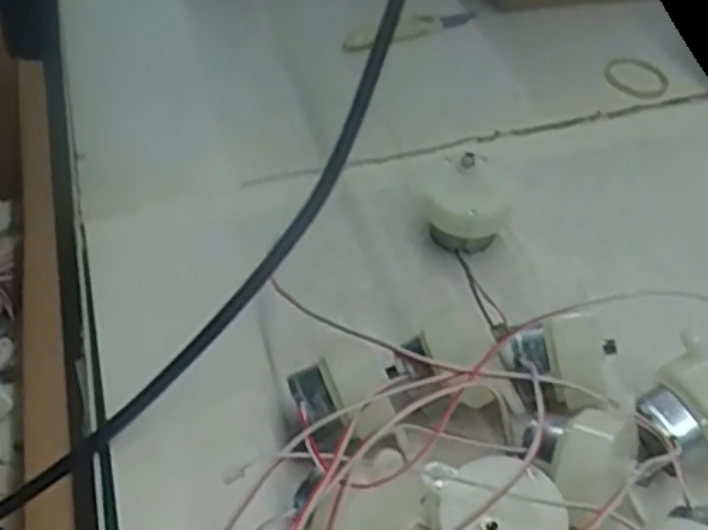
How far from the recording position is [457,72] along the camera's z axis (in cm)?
39.8

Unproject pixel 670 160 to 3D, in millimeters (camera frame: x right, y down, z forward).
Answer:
(132, -44, 347)

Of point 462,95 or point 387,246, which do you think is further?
point 462,95

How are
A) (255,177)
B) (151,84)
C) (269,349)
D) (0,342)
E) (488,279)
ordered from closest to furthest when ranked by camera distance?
(269,349) → (488,279) → (255,177) → (151,84) → (0,342)

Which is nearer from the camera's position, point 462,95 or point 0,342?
point 462,95

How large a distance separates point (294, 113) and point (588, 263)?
0.503 ft

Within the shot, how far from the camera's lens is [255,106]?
1.219 feet

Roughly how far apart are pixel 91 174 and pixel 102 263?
4.5 centimetres

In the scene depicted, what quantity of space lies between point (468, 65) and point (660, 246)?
0.451ft

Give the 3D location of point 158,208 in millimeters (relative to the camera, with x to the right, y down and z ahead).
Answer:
(-76, -22, 333)

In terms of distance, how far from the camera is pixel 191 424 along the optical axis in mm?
263

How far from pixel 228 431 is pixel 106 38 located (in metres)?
0.19

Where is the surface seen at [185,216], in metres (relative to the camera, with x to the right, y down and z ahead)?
(-0.068, -0.020, 0.345)

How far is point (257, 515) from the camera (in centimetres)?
21.5

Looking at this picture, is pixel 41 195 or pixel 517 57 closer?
pixel 517 57

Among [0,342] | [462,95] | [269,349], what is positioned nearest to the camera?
[269,349]

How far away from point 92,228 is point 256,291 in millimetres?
100

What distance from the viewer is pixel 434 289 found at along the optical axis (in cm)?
29.9

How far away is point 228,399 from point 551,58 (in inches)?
9.29

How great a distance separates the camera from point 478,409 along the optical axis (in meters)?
0.25

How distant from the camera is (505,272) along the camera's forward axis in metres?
0.30

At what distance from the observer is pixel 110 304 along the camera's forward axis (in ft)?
1.20

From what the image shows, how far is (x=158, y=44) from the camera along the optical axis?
406 mm
